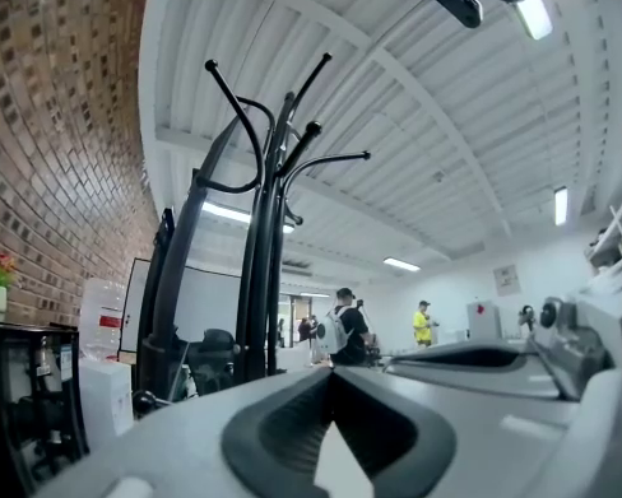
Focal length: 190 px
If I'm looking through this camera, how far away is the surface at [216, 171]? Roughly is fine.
37 centimeters
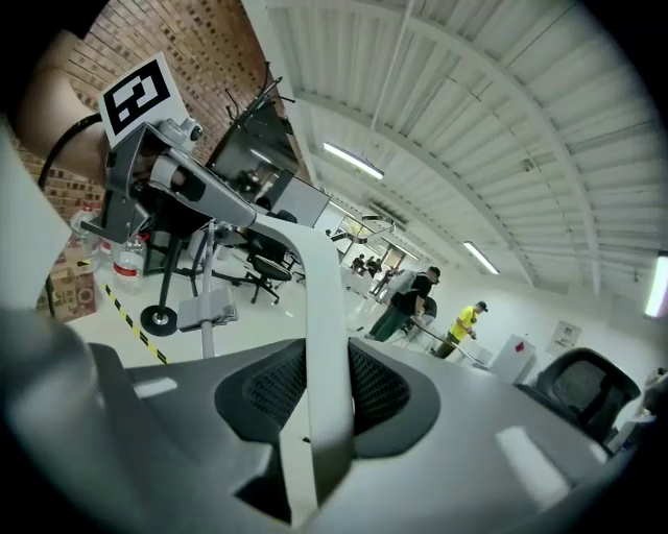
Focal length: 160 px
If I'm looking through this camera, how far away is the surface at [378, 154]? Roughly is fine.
235 centimeters
